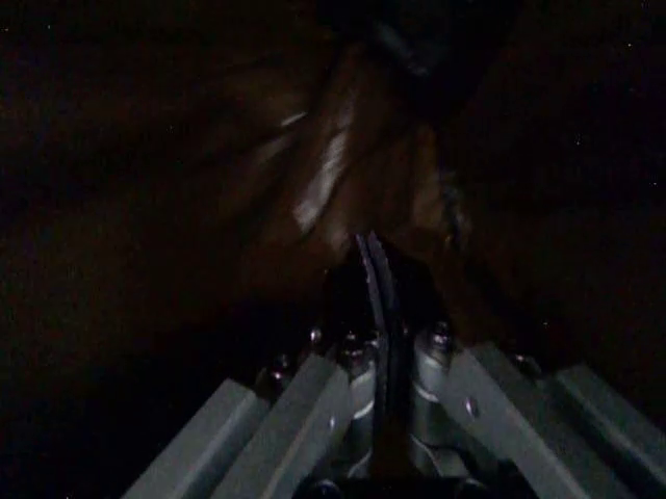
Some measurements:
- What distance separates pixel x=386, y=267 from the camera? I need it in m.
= 0.116
